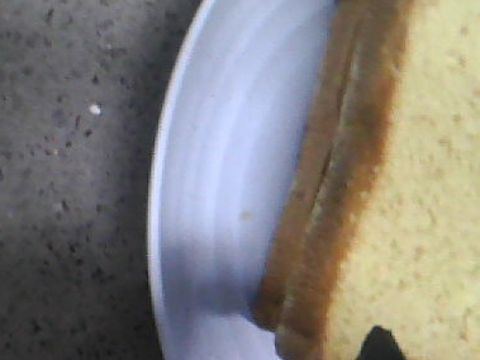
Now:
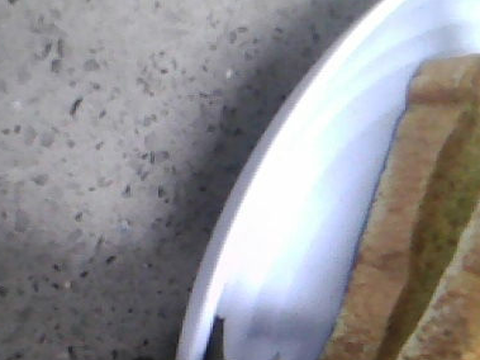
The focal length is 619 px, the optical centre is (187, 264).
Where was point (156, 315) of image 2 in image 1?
[129, 178]
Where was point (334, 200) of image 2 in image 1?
[272, 88]
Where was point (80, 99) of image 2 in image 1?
[54, 11]
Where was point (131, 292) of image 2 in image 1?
[107, 159]
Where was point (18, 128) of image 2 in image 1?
[9, 34]
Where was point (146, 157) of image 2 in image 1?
[109, 55]
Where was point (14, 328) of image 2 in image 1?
[19, 184]
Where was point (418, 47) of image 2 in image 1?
out of view
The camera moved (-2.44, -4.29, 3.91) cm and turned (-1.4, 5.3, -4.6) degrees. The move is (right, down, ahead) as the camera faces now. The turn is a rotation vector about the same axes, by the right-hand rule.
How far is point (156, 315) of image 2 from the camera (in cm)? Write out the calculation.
Match in image 1: (129, 178)
Lens distortion: small
Corrected for the turn = (129, 178) rotated by (1.4, -5.3, 4.6) degrees = (78, 155)
Shift in y = 155 - 315 = -160 px
Pixels from centre = 155 - 264 = -109 px
Depth = (focal length * move down - pixels from centre * move ahead) / shift = (619 * (-4.29) - (-109) * 3.91) / (-160) = (-2655.51 - (-426.19)) / (-160) = -2229.32 / (-160) = 13.9 cm
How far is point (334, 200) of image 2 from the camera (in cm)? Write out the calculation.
Match in image 1: (272, 88)
Lens distortion: small
Corrected for the turn = (272, 88) rotated by (1.4, -5.3, 4.6) degrees = (229, 78)
Shift in y = 78 - 200 = -122 px
Pixels from centre = 78 - 264 = -186 px
Depth = (focal length * move down - pixels from centre * move ahead) / shift = (619 * (-4.29) - (-186) * 3.91) / (-122) = (-2655.51 - (-727.26)) / (-122) = -1928.25 / (-122) = 15.8 cm
